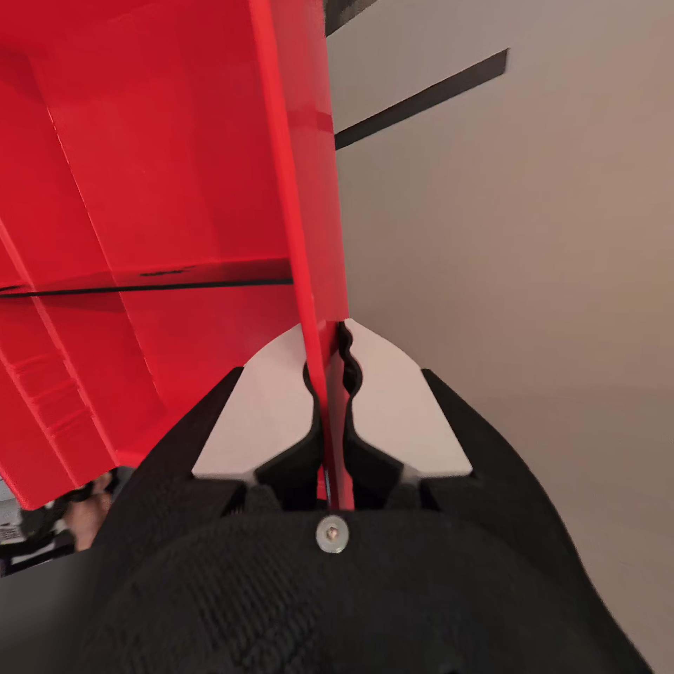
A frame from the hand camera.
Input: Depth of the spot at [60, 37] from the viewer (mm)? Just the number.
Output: 149
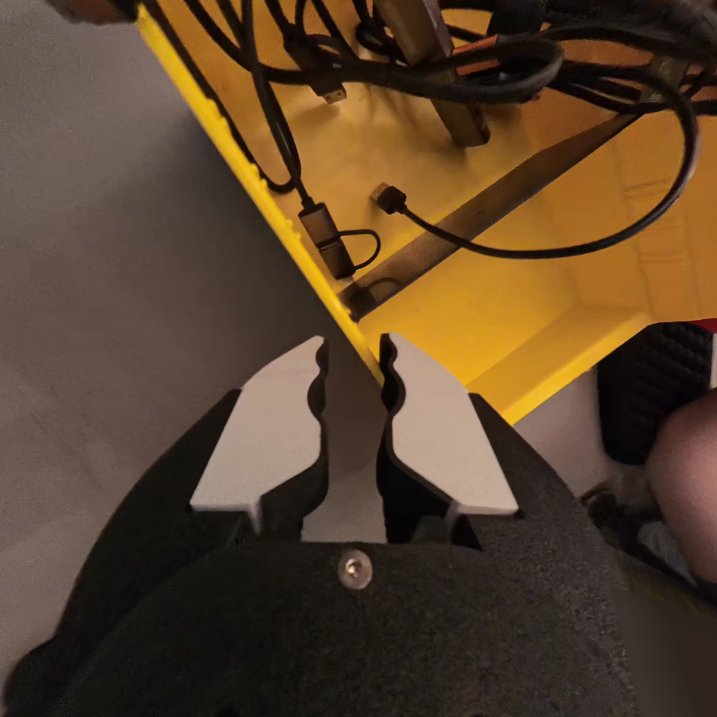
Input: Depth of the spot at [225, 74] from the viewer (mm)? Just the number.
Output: 166
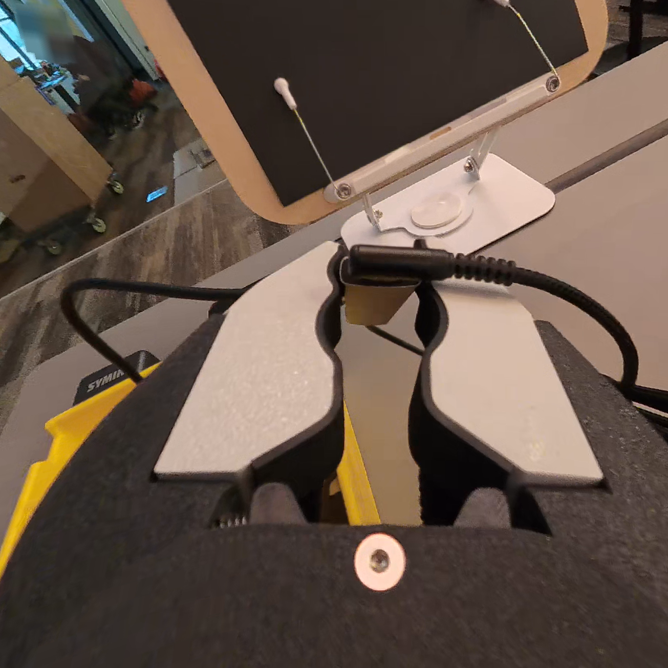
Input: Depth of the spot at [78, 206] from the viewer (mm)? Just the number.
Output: 2828
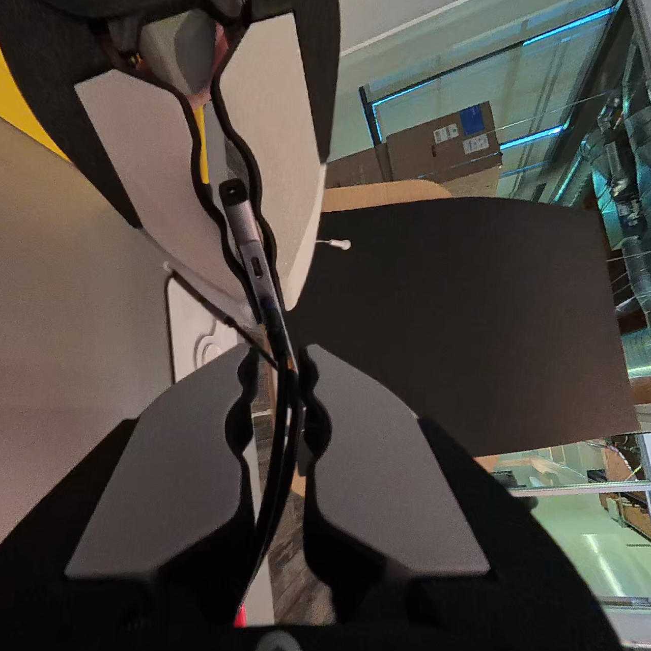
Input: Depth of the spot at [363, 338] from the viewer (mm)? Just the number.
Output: 450
